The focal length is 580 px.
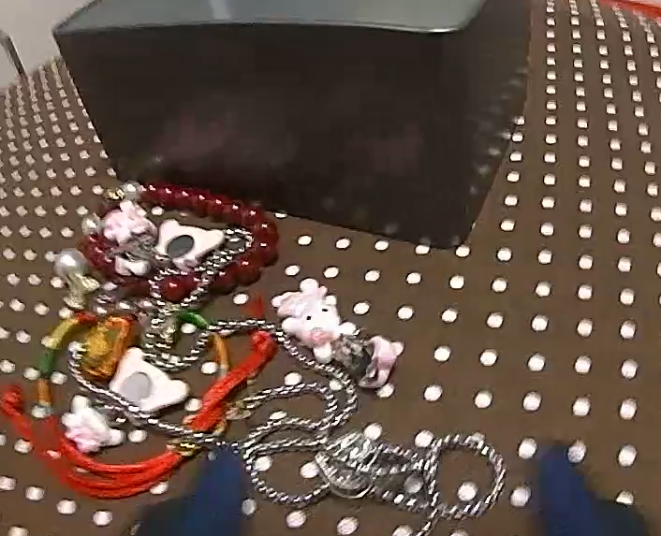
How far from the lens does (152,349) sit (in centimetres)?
15.3

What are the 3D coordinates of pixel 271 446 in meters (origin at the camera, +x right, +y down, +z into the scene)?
(-0.014, 0.041, 0.129)

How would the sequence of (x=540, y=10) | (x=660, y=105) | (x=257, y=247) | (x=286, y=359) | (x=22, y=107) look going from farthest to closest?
(x=22, y=107) > (x=540, y=10) > (x=660, y=105) > (x=257, y=247) > (x=286, y=359)

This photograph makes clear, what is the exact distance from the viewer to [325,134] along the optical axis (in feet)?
0.50

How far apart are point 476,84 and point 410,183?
0.104 ft

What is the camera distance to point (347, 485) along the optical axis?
120 millimetres

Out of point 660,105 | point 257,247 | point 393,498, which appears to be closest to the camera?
point 393,498

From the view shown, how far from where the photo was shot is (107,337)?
0.492 feet

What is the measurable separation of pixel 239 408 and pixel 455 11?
0.354ft

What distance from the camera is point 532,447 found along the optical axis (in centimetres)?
12.0

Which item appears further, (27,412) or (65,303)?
(65,303)

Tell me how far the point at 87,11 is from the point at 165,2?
0.04 meters

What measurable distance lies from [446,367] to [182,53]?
111 mm

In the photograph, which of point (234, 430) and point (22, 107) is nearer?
point (234, 430)

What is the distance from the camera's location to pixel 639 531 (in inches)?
3.01

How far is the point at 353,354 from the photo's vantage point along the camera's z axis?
14.0 centimetres

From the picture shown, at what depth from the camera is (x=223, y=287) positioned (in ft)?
0.54

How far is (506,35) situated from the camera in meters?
0.15

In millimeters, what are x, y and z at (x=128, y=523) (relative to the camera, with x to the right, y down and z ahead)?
(-49, 59, 122)

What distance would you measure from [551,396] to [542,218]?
0.06 m

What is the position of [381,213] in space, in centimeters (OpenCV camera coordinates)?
(1.4, -1.6, 16.5)

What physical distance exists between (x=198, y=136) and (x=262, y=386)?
82 mm
